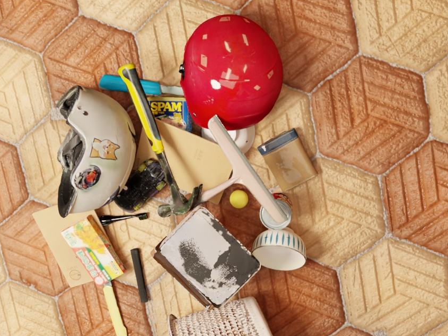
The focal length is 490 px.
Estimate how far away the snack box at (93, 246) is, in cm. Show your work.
Edge pixels: (75, 223), (113, 278)
Actual size across the view: about 15.5 cm
Size in the image = sqrt((113 - 75)^2 + (278 - 223)^2) = 67 px
Depth = focal length * actual size / size in the image = 490 * 15.5 / 67 = 113.4 cm
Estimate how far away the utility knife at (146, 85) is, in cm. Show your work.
Edge pixels: (99, 81), (183, 93)
Actual size across the view: about 18.6 cm
Size in the image = sqrt((183 - 99)^2 + (93 - 81)^2) = 85 px
Depth = focal length * actual size / size in the image = 490 * 18.6 / 85 = 107.2 cm
